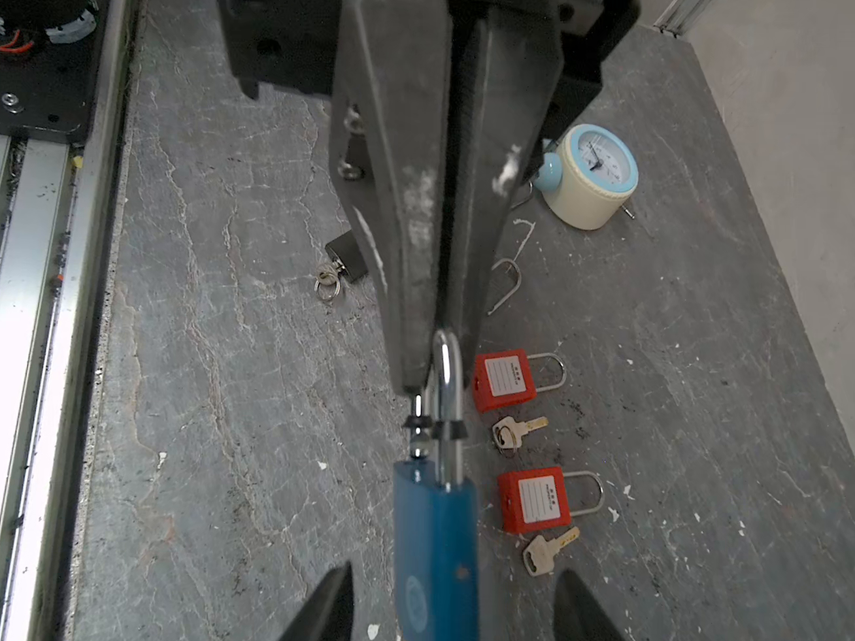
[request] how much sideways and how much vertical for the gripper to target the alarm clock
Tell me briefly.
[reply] 127 mm right and 30 mm up, roughly.
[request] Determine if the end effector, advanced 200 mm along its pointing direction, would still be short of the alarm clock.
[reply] Yep.
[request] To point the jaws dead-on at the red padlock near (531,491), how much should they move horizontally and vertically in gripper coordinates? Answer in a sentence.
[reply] It's 58 mm right and 148 mm down in the gripper's frame.
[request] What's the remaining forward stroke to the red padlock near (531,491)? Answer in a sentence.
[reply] I'd say 173 mm.
